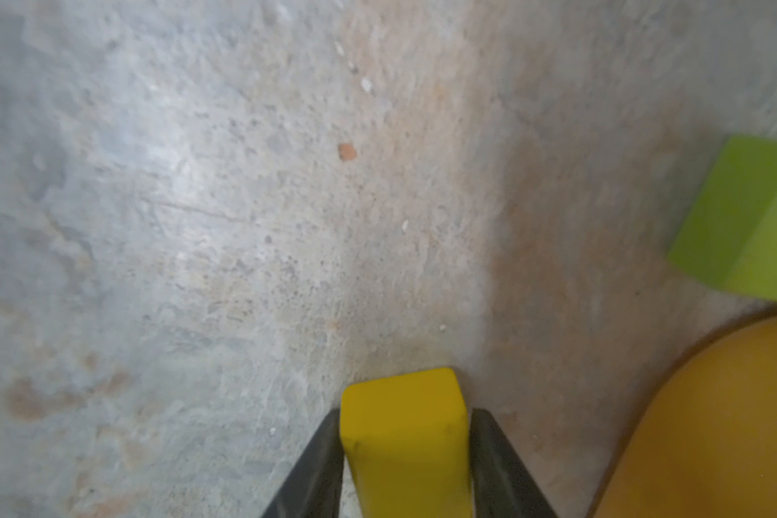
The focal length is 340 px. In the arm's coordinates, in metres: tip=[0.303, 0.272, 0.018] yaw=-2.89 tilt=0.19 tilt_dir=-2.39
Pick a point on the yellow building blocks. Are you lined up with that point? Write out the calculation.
Yellow building blocks: at (403, 447)
Going straight down, the gripper lands at: (409, 424)
Gap right in the image ≈ -0.004 m
Gap up in the image ≈ 0.008 m (measured in the arm's xy plane; from this camera angle, the point appears below the landing spot)
Image right, in the arm's axes = (cos(yaw), sin(yaw)) = (cos(-2.89), sin(-2.89)) = (-0.969, -0.249)
Image up, in the arm's axes = (-sin(yaw), cos(yaw)) = (0.249, -0.969)
Move = gap right × image right + gap up × image up = -0.004 × (-0.969, -0.249) + 0.008 × (0.249, -0.969) = (0.006, -0.007) m
Target = tip + move = (0.303, 0.272) + (0.006, -0.007) = (0.309, 0.265) m
Length of the move = √(0.006² + (-0.007)²) = 0.009 m
Lined up (within 0.02 m)? 0.009 < 0.02, so yes
